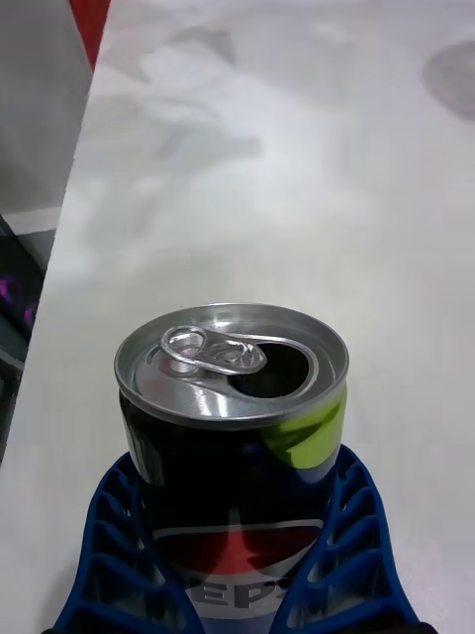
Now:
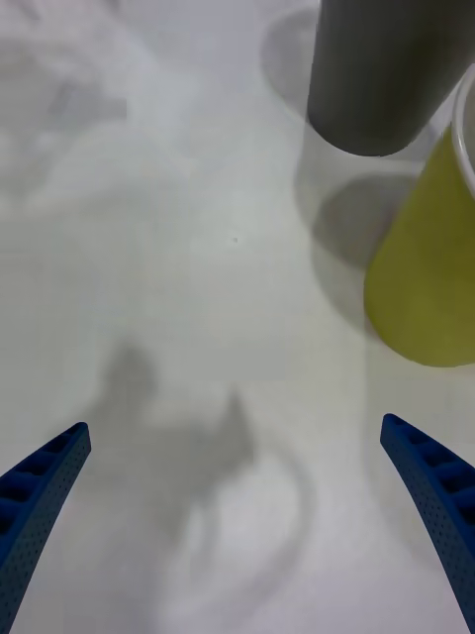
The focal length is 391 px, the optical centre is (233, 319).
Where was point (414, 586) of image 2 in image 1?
out of view
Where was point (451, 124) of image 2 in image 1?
out of view
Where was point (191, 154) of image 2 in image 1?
[363, 189]
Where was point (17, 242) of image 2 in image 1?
[104, 317]
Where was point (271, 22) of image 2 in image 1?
[428, 55]
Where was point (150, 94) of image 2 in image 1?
[290, 130]
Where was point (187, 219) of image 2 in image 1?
[381, 275]
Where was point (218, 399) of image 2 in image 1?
out of view
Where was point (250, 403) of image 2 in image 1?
out of view
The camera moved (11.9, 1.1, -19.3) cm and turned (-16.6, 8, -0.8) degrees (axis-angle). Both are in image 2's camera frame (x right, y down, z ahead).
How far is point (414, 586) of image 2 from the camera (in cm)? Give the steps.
Same point in image 1: out of view, so can't triangulate
Depth by eye ≈ 34.3 cm
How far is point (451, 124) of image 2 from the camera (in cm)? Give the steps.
Same point in image 1: out of view, so can't triangulate
Depth by eye ≈ 22.4 cm
